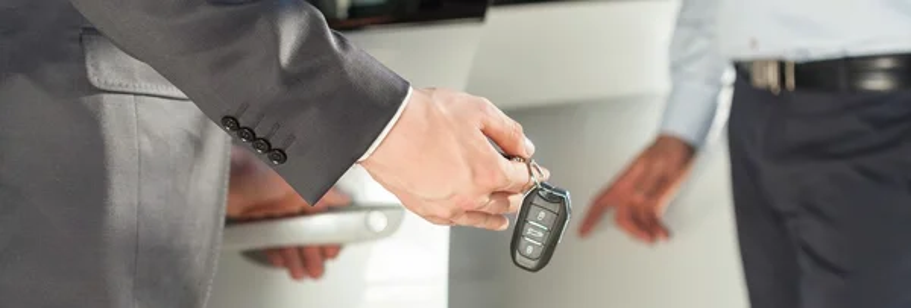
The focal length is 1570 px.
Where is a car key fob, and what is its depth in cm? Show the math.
Location: (539, 226)
Edges: (524, 269), (554, 187)
Size in the image = sqrt((554 - 524)^2 + (269 - 187)^2) = 87 px
True size: about 7.2 cm
Distance = focal length * true size / size in the image = 1570 * 7.2 / 87 = 129.9 cm
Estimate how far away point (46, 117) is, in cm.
127.1
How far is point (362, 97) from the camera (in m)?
1.195
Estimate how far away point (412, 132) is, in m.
1.211
